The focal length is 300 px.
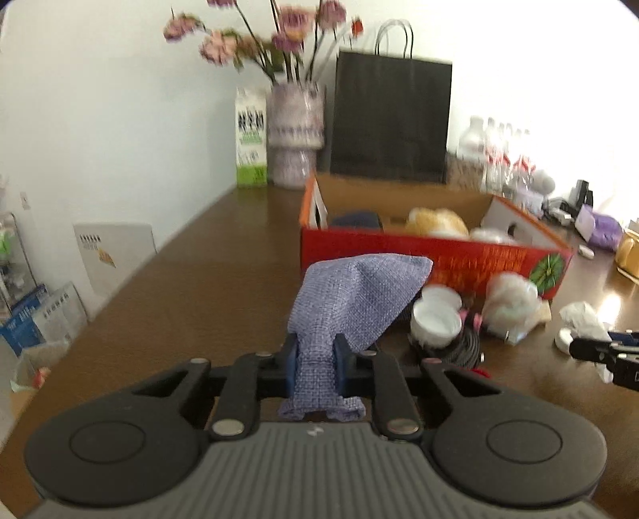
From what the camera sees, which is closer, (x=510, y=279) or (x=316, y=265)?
(x=316, y=265)

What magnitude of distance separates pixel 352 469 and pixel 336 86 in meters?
0.668

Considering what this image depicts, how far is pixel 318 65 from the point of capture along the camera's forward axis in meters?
0.612

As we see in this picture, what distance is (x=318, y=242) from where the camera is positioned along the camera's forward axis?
27.1 cm

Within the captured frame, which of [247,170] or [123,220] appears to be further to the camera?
[123,220]

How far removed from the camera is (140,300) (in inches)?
11.00

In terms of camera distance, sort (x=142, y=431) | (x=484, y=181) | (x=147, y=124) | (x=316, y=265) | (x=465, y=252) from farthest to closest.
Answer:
(x=147, y=124) > (x=484, y=181) > (x=465, y=252) > (x=316, y=265) > (x=142, y=431)

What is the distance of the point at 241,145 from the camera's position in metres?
0.639

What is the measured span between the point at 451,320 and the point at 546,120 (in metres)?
0.819

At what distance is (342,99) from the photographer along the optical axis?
57.0 centimetres

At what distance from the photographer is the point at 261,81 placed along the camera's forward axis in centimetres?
64.9

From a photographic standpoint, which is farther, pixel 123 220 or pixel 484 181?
pixel 123 220

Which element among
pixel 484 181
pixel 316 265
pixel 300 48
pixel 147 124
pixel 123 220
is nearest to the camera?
pixel 316 265

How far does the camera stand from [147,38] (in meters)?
0.576

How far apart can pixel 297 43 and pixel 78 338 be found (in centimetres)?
58.2

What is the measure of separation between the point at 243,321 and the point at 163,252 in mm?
198

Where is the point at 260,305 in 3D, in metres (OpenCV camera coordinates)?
(-0.055, 0.038, 0.286)

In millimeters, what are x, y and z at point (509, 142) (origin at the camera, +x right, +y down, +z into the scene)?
(516, -334, 626)

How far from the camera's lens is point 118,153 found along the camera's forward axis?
0.760 metres

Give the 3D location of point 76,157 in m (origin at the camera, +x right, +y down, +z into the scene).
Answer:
(-0.871, -0.399, 0.764)

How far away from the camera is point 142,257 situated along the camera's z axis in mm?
933

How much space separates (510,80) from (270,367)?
896mm

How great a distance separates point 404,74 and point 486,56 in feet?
0.960
